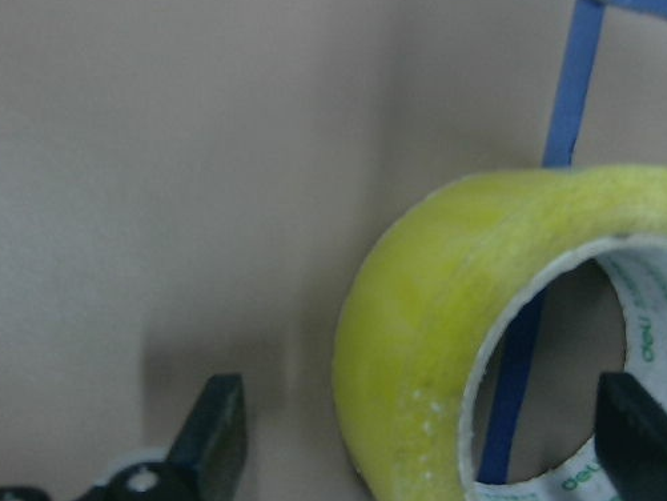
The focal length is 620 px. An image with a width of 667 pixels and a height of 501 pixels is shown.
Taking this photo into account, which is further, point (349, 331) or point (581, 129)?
point (581, 129)

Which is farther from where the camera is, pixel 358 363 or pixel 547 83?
pixel 547 83

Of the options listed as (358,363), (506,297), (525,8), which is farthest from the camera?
(525,8)

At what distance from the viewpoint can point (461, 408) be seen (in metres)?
0.117

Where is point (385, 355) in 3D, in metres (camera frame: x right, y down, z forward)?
(0.011, 0.022, 0.131)

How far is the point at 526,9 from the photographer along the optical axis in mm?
172

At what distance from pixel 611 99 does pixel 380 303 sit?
0.324 ft

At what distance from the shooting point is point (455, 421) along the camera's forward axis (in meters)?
0.117

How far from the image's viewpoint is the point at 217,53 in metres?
0.154

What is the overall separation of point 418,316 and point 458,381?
1.5 cm

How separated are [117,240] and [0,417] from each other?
0.158 ft

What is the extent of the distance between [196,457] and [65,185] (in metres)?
0.074

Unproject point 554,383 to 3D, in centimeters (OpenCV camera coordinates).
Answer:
(6.4, 3.9, 17.7)

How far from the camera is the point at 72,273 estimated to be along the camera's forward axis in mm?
149

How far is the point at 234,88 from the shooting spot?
0.155 metres

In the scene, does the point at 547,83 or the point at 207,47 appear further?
the point at 547,83

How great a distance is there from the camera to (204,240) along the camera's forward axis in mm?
154

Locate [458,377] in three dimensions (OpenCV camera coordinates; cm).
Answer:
(2.4, 2.4, 11.8)

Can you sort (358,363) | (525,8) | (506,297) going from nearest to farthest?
(506,297) → (358,363) → (525,8)

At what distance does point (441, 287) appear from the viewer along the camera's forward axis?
0.124m

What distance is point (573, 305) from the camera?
0.584 ft

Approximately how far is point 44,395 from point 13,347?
0.013m

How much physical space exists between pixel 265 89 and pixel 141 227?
1.80 inches
